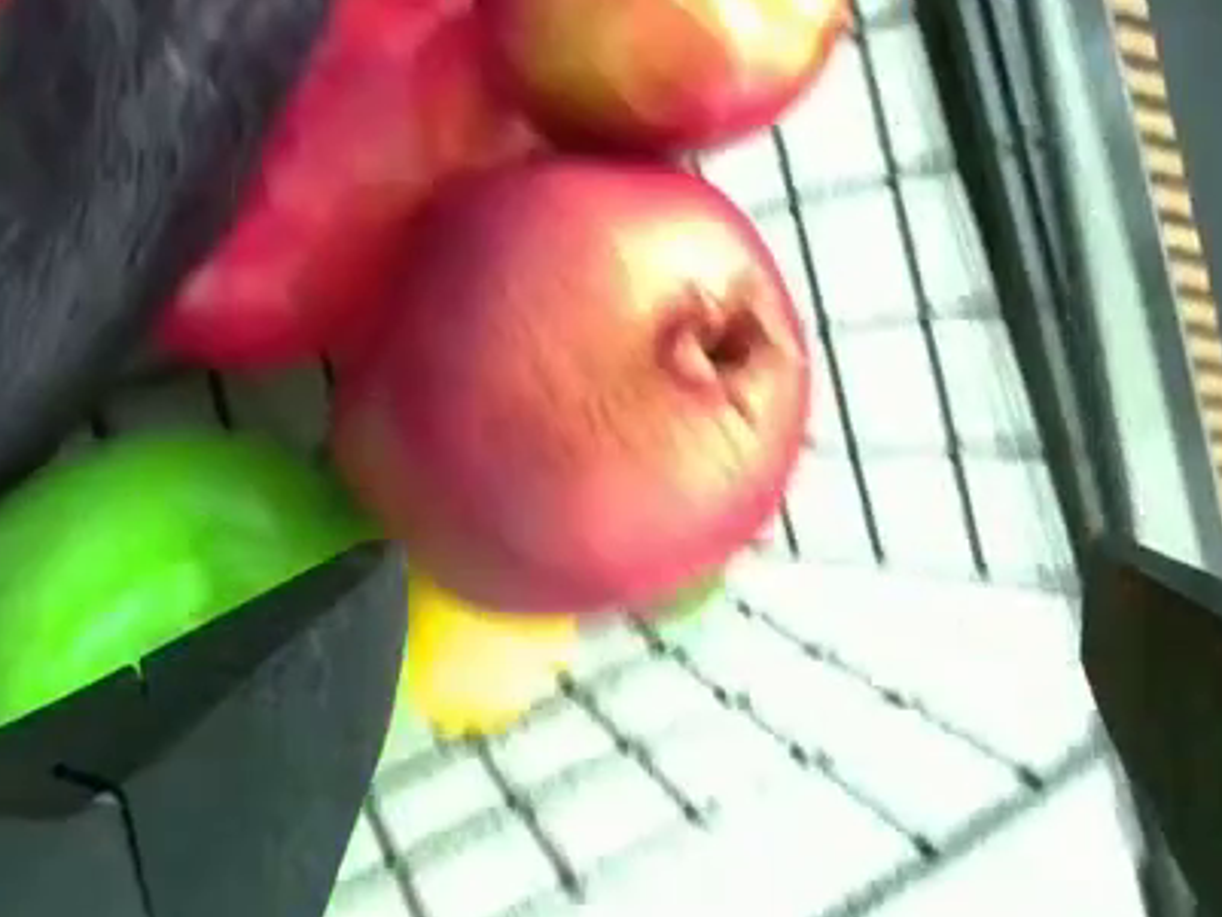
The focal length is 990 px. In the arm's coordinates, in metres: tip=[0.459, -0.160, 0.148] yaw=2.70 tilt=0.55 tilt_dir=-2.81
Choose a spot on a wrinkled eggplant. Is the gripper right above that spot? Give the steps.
Wrinkled eggplant: at (159, 19)
Spot straight below the gripper: (622, 555)
Offset right in the picture ~ -0.064 m
Offset up in the picture ~ 0.074 m
Picture right, in the arm's axes = (cos(yaw), sin(yaw)) = (cos(2.70), sin(2.70)) = (-0.904, 0.427)
Picture up, in the arm's axes = (-sin(yaw), cos(yaw)) = (-0.427, -0.904)
Move = offset right * picture right + offset up * picture up = -0.064 * (-0.904, 0.427) + 0.074 * (-0.427, -0.904) = (0.026, -0.094) m
Target = tip + move = (0.459, -0.160) + (0.026, -0.094) = (0.485, -0.254) m
Distance to move = sqrt(0.026**2 + (-0.094)**2) = 0.098 m
Lined up (within 0.02 m)? 0.098 >= 0.02, so no
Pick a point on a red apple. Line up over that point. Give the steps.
Red apple: at (571, 431)
Spot straight below the gripper: (622, 555)
Offset right in the picture ~ -0.009 m
Offset up in the picture ~ 0.018 m
Picture right, in the arm's axes = (cos(yaw), sin(yaw)) = (cos(2.70), sin(2.70)) = (-0.904, 0.427)
Picture up, in the arm's axes = (-sin(yaw), cos(yaw)) = (-0.427, -0.904)
Move = offset right * picture right + offset up * picture up = -0.009 * (-0.904, 0.427) + 0.018 * (-0.427, -0.904) = (0.000, -0.020) m
Target = tip + move = (0.459, -0.160) + (0.000, -0.020) = (0.459, -0.180) m
Distance to move = sqrt(0.000**2 + (-0.020)**2) = 0.02000 m
Lined up already (within 0.02 m)? 0.02000 >= 0.02, so no
